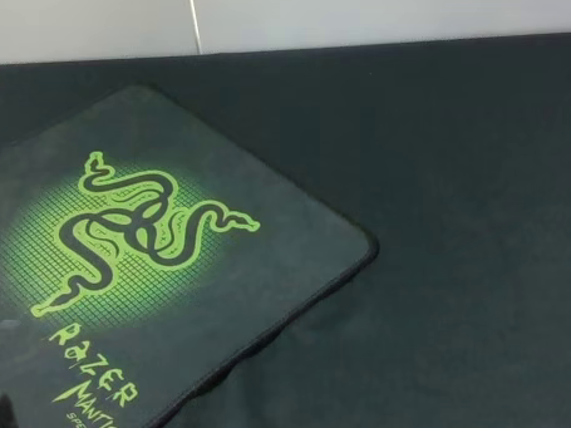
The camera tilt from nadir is 46°.
